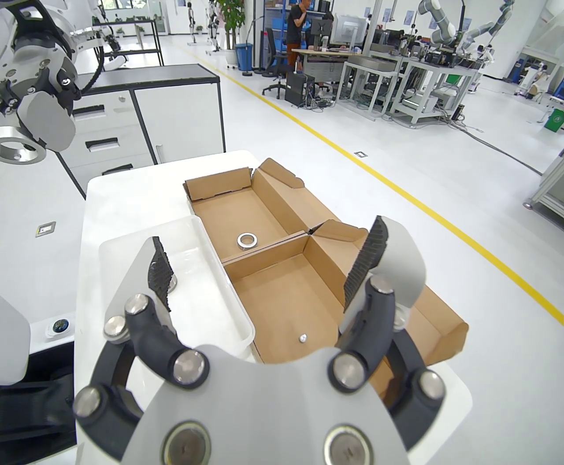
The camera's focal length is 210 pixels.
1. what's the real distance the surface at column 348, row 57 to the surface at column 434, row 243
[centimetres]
369.4
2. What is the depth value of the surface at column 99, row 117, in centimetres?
87.7
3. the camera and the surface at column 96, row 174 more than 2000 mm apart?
No
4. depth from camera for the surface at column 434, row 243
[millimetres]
1509
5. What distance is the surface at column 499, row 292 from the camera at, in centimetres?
123.9
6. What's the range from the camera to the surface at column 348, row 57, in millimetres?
3563
